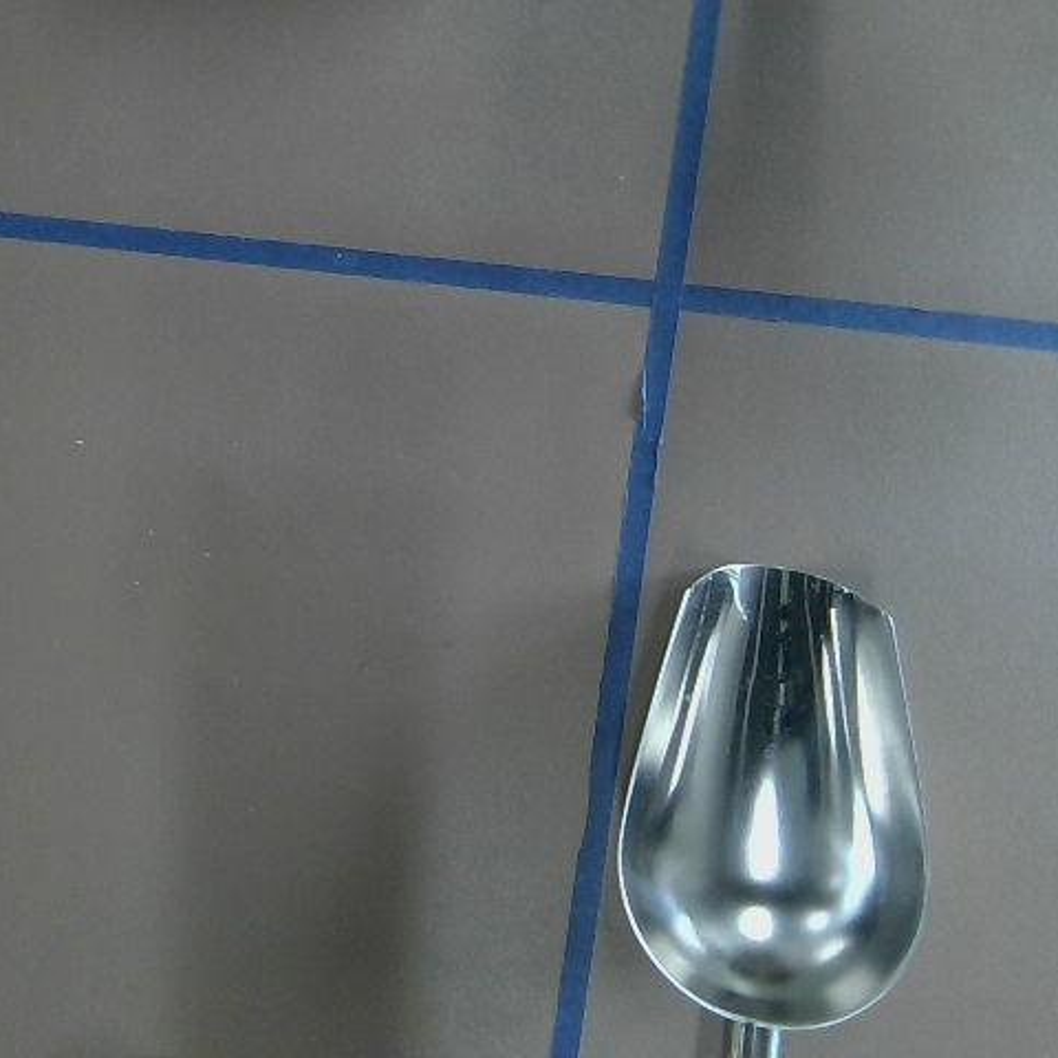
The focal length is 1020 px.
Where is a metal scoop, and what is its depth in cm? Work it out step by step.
Location: (770, 827)
Edge pixels: (622, 811), (922, 811)
Size in the image = 922 − 622 = 300 px
Physical size ≈ 10.0 cm
Depth = focal length × physical size ÷ size in the image = 1020 × 10.0 ÷ 300 = 34.0 cm
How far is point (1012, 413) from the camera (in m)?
0.361
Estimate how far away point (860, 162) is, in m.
0.368
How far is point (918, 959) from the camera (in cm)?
36.0
